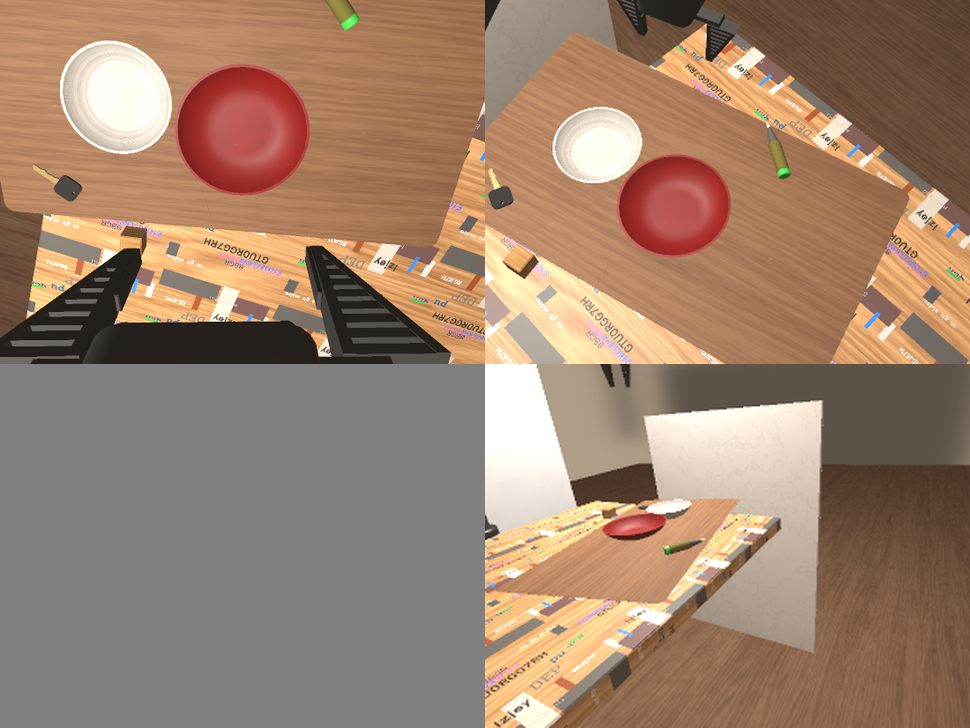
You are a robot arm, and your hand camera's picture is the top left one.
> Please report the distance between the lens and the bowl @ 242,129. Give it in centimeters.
42.6 cm.
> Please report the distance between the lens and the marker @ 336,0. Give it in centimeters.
36.1 cm.
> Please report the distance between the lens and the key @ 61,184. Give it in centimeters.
46.0 cm.
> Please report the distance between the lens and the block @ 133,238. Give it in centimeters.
46.0 cm.
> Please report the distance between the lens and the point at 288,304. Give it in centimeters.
52.4 cm.
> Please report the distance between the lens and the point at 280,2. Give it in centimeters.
37.9 cm.
